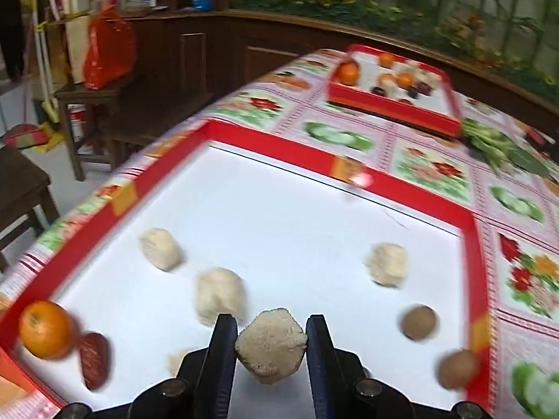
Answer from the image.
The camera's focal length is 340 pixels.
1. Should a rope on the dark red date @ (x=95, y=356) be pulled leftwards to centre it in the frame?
no
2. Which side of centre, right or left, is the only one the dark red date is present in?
left
